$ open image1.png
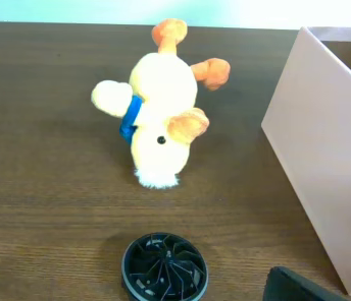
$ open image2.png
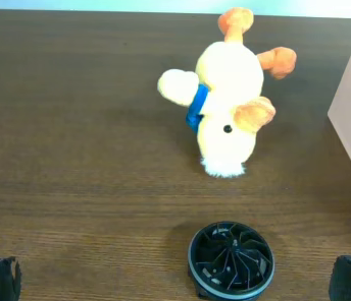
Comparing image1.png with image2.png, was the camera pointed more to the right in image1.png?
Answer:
yes
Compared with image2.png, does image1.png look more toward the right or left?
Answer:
right
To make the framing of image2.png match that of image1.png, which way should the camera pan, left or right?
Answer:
right
